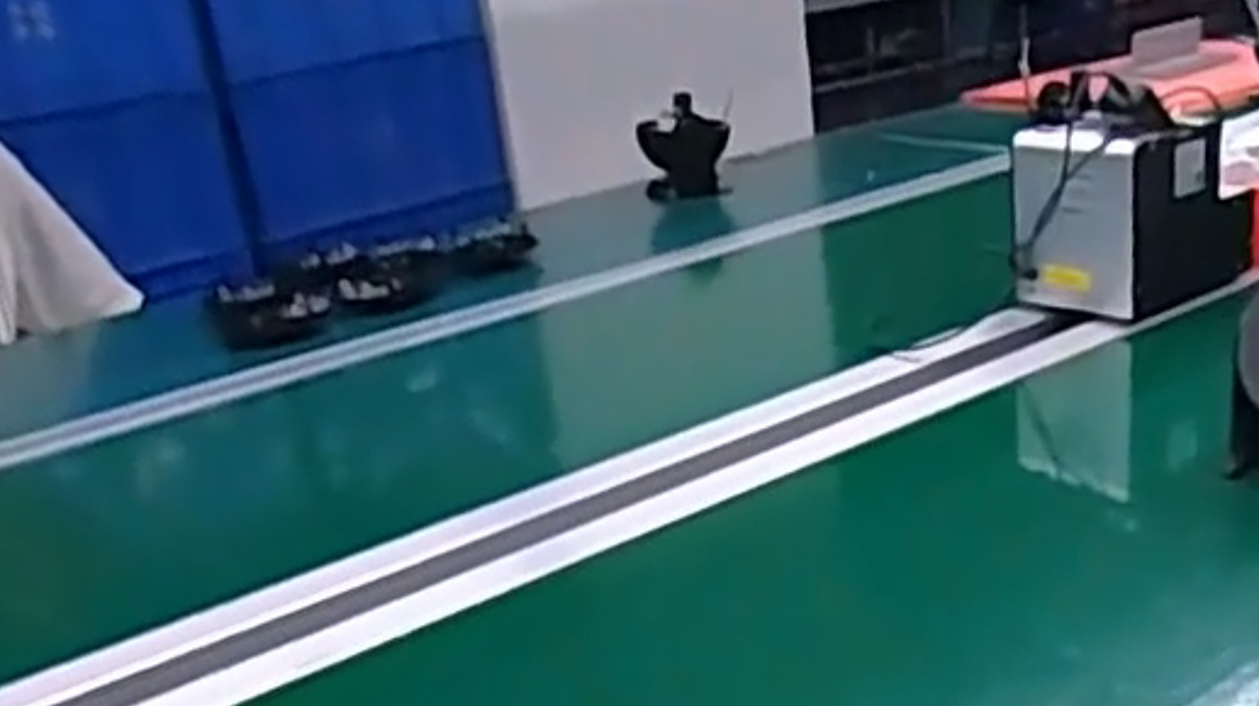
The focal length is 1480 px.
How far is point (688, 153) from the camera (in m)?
1.788
